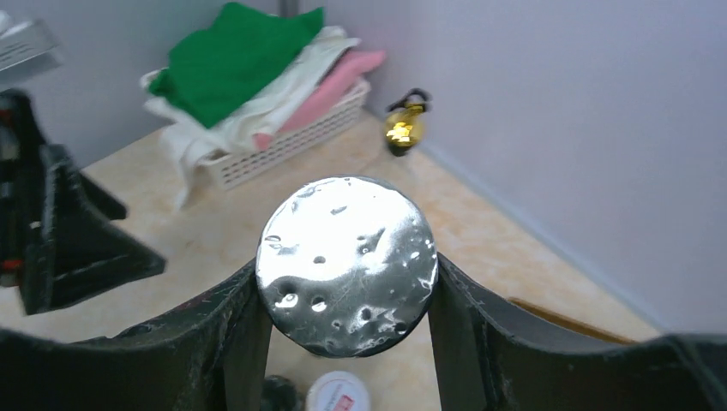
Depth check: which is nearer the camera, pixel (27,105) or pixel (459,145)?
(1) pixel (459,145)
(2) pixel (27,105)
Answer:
(2)
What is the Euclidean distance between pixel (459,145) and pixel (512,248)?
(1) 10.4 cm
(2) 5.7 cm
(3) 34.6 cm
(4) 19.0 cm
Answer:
(4)
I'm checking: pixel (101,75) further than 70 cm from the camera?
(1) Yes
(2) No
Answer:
(2)
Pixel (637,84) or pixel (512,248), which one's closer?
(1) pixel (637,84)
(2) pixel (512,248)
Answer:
(1)
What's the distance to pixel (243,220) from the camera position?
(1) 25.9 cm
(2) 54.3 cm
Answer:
(2)
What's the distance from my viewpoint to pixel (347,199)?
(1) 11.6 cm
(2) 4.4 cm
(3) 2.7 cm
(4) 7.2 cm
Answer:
(1)
